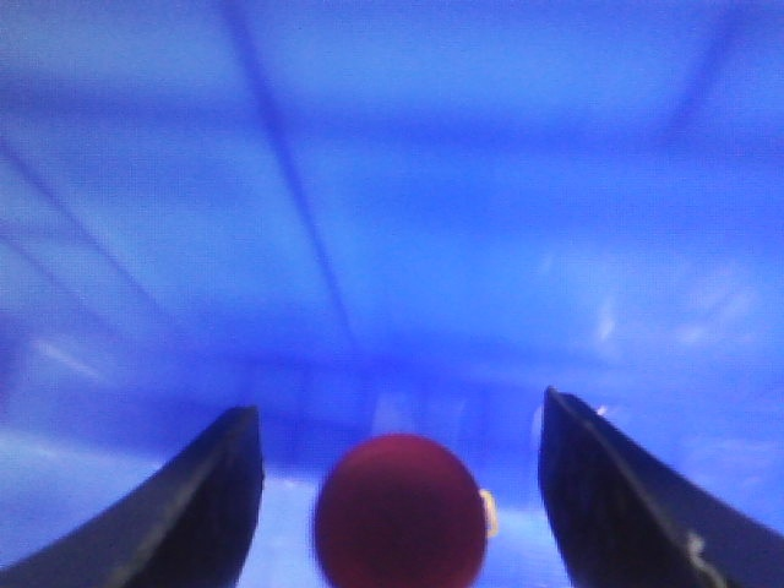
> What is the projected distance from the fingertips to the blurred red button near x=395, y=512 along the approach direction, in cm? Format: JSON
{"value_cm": 1.5}
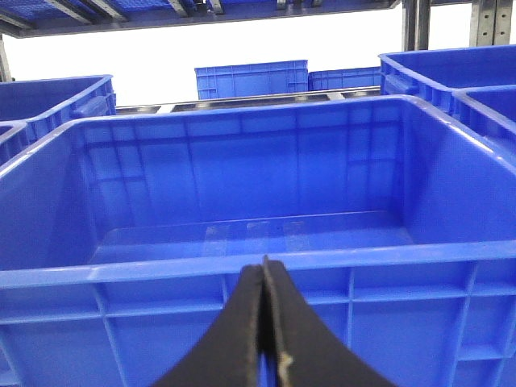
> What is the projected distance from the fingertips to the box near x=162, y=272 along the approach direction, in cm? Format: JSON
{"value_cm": 8.3}
